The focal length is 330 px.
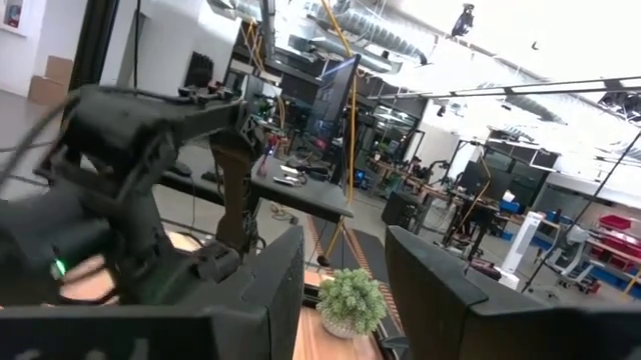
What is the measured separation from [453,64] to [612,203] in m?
3.319

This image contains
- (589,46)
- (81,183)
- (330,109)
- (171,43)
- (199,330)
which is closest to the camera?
(199,330)

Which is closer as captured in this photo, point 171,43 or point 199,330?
point 199,330

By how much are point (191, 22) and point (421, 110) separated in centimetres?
404.4

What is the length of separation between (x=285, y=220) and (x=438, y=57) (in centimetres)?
304.3

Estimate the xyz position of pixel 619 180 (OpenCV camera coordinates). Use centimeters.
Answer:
(450.4, -2.5, 479.4)

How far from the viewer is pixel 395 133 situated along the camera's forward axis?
5.494m

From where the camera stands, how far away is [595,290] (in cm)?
455.3

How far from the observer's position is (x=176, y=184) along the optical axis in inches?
44.11

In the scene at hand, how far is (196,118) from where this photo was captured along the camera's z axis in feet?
1.039

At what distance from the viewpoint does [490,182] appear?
4.158 m

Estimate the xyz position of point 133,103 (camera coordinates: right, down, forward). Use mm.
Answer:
(-143, -61, 251)

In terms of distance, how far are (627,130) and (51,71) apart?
308.54 inches

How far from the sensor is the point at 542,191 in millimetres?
5081

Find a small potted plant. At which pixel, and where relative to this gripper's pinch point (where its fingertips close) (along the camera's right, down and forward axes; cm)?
(350, 299), offset (5.3, 21.5, 53.4)

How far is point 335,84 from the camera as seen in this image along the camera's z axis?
1277mm

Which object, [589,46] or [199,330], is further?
[589,46]

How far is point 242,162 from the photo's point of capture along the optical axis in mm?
524
